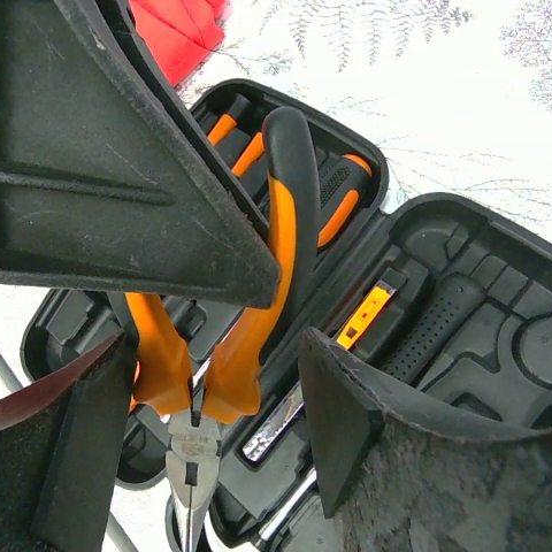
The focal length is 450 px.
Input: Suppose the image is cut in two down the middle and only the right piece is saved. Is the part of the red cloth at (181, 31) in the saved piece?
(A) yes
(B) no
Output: (B) no
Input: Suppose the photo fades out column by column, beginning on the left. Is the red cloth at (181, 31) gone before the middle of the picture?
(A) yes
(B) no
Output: (A) yes
